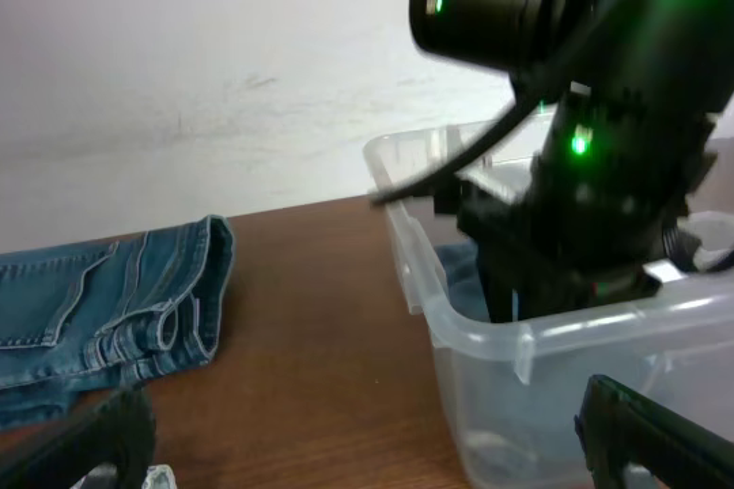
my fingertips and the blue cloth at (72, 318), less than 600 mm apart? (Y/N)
Y
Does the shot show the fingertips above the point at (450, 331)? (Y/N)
N
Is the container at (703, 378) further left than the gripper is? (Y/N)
N
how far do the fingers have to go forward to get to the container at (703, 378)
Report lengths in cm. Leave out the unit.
8.6
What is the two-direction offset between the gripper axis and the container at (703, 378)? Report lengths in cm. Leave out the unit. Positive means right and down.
15.6, 7.3
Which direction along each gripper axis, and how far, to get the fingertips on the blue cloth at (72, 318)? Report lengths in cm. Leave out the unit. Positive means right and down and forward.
-25.2, 14.5, 23.3
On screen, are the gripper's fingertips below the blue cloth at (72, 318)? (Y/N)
Y
